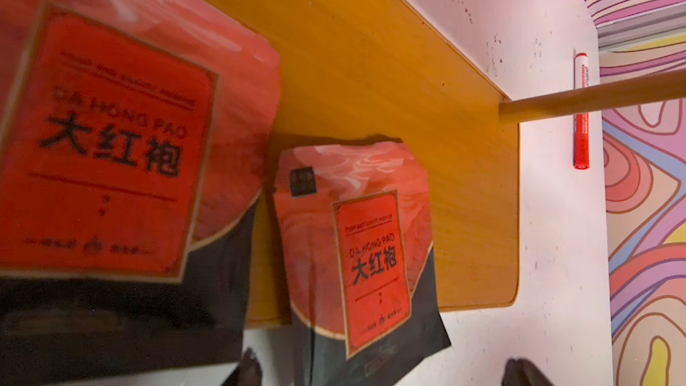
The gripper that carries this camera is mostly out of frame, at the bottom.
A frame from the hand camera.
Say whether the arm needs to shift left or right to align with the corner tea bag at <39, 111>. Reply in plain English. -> In this image, the corner tea bag at <39, 111> sits on the gripper's left.
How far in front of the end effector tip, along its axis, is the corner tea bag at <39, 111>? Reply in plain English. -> Depth-wise, along the approach, the corner tea bag at <39, 111> lies in front of the fingers by 0.9 cm.
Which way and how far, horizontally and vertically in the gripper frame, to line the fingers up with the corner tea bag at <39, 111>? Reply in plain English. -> The in-plane displacement from the gripper axis to the corner tea bag at <39, 111> amounts to 6.7 cm left and 6.3 cm up.
